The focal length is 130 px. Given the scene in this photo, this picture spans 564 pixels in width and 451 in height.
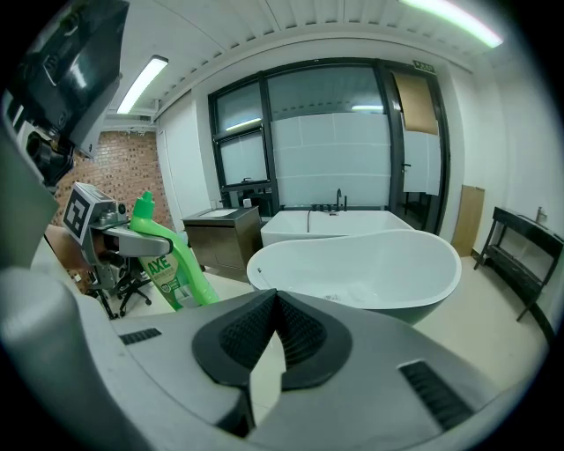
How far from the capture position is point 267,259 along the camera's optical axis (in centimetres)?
96.3

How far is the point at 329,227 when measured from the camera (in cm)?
158.5

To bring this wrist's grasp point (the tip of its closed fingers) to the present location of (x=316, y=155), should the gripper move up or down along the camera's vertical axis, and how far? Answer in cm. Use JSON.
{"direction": "up", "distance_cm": 90.2}

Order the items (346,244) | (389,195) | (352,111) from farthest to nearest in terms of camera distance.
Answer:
(389,195) > (352,111) > (346,244)

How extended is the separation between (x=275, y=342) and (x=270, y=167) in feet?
5.996

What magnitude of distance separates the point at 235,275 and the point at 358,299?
127.5 centimetres

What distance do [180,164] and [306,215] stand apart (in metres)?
2.160

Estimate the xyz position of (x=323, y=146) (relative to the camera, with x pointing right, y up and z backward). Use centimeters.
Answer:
(53.5, 94.4, -144.7)

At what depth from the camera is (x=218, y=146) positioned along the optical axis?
180.3 centimetres

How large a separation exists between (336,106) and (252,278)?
2.006 m

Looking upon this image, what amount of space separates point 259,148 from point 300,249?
4.776 feet

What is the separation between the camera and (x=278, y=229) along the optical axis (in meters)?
1.413

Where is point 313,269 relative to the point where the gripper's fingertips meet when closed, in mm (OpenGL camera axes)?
(277, -315, -923)

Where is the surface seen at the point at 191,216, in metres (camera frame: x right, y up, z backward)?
(-0.989, 0.085, -1.328)

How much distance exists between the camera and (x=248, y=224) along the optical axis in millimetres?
1269

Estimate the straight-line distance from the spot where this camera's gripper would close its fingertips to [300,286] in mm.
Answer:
1067

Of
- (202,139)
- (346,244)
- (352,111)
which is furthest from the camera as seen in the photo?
(202,139)

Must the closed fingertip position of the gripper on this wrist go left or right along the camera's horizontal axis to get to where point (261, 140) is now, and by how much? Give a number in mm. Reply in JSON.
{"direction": "left", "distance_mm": 245}

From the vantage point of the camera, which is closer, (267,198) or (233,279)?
(233,279)

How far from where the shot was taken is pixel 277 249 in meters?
1.024

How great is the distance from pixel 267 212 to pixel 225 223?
3.254ft

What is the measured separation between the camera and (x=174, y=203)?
7.101 ft

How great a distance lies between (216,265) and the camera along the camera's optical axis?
136.5cm

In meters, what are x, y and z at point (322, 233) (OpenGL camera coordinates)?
(0.345, -0.081, -1.034)

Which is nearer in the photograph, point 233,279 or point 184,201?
point 233,279

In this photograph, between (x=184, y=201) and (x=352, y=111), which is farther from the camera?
(x=184, y=201)

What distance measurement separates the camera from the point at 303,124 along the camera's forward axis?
4.627 feet
